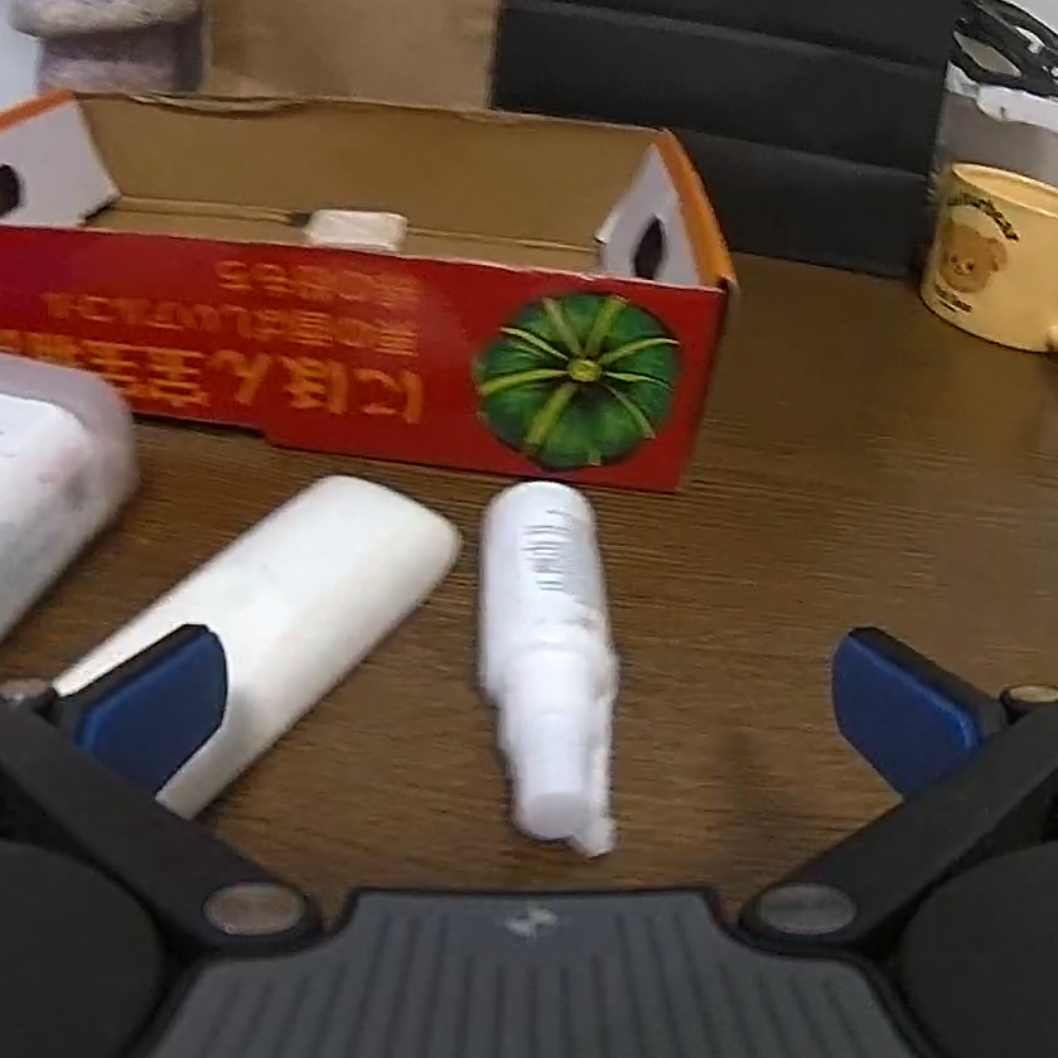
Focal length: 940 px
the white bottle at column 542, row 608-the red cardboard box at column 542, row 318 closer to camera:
white bottle
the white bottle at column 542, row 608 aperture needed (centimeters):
2.9
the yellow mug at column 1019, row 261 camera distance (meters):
0.434
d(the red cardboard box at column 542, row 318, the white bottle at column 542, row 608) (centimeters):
9.3
